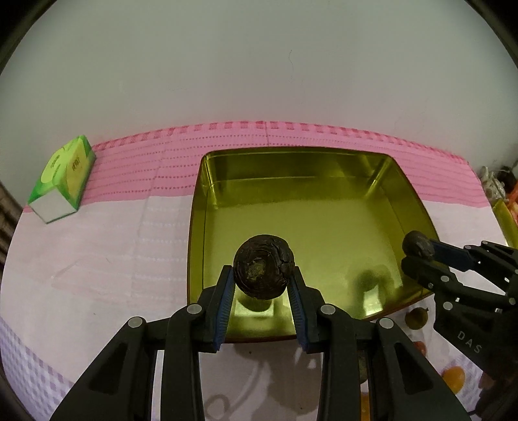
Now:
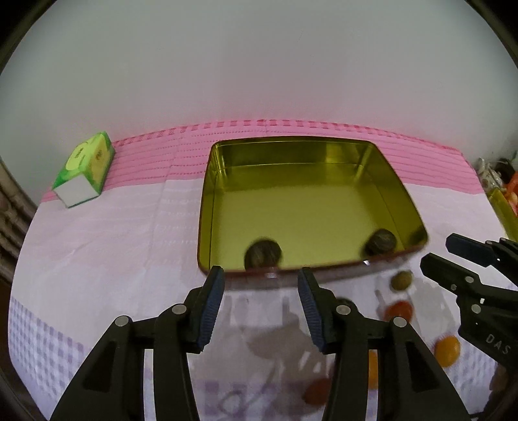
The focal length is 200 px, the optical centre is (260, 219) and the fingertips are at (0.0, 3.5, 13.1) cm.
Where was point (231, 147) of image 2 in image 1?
[225, 158]
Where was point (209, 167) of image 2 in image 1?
[200, 181]
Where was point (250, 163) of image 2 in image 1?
[247, 176]
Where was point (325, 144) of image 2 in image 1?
[336, 156]
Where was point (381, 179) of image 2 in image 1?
[396, 195]
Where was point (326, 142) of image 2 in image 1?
[336, 154]
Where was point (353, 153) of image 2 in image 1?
[367, 166]
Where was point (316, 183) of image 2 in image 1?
[323, 198]
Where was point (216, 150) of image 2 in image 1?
[207, 162]
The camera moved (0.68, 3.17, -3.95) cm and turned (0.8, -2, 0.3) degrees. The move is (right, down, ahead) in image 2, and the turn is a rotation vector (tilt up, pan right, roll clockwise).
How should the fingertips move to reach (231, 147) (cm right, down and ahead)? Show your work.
Same point in image 1: (225, 158)
Lens distortion: too large to triangulate
Depth ≈ 24.9 cm
Right of the camera ≈ -3.8 cm
Down from the camera ≈ -9.5 cm
Offset = (right, down, depth) - fingertips = (-3.8, -9.5, 24.9) - (0.0, 3.5, 13.1) = (-3.8, -13.0, 11.8) cm
Is that point where the fingertips would close? no
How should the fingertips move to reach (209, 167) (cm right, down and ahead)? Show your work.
Same point in image 1: (200, 181)
Lens distortion: too large to triangulate
Depth ≈ 22.1 cm
Right of the camera ≈ -5.9 cm
Down from the camera ≈ -6.0 cm
Offset = (right, down, depth) - fingertips = (-5.9, -6.0, 22.1) - (0.0, 3.5, 13.1) = (-5.9, -9.5, 9.0) cm
Is that point where the fingertips would close? no
